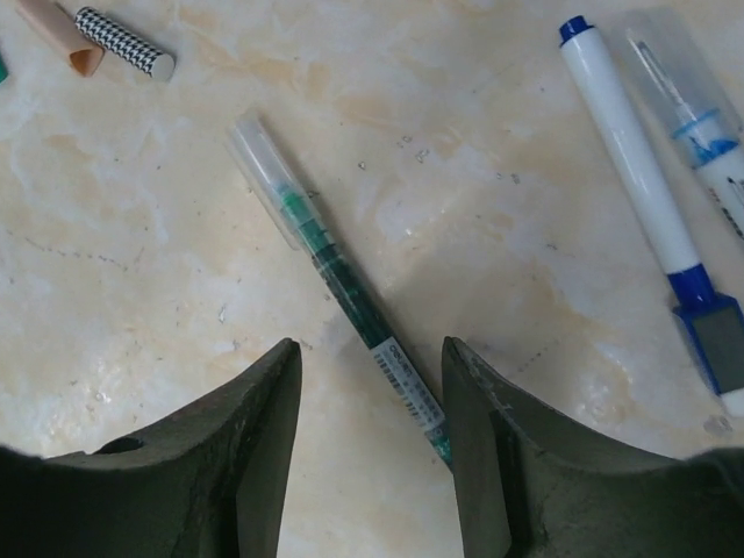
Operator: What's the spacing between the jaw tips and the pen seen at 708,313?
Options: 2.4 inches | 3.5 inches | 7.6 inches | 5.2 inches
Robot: 3.5 inches
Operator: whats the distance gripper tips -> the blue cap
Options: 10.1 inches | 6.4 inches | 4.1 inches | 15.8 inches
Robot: 4.1 inches
